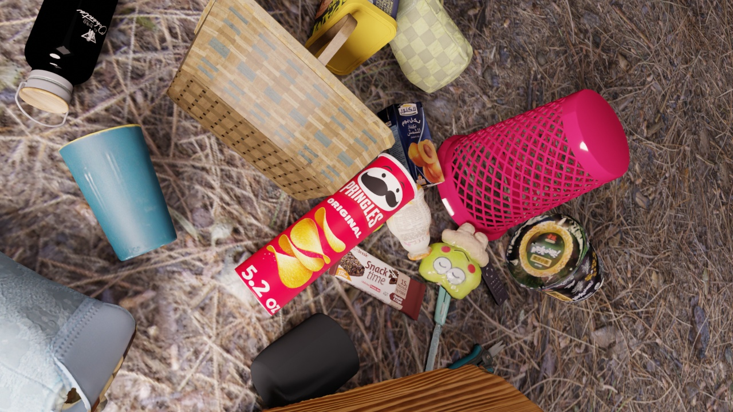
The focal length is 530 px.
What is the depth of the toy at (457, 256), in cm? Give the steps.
Edges: (471, 223), (430, 281)
True span: about 10.3 cm
Span in the image = sqrt((471 - 430)^2 + (281 - 223)^2) = 71 px
Depth = focal length * true span / span in the image = 530 * 10.3 / 71 = 76.9 cm
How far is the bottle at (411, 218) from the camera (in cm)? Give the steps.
Edges: (417, 185), (417, 260)
True span: about 10.5 cm
Span in the image = 260 - 185 = 75 px
Depth = focal length * true span / span in the image = 530 * 10.5 / 75 = 74.2 cm
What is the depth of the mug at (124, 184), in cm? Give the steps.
Edges: (95, 132), (141, 255)
True span: about 13.2 cm
Span in the image = sqrt((141 - 95)^2 + (255 - 132)^2) = 131 px
Depth = focal length * true span / span in the image = 530 * 13.2 / 131 = 53.4 cm
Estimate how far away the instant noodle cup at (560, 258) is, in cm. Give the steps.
Edges: (506, 262), (602, 262)
True span: about 15.9 cm
Span in the image = 602 - 506 = 96 px
Depth = focal length * true span / span in the image = 530 * 15.9 / 96 = 87.8 cm
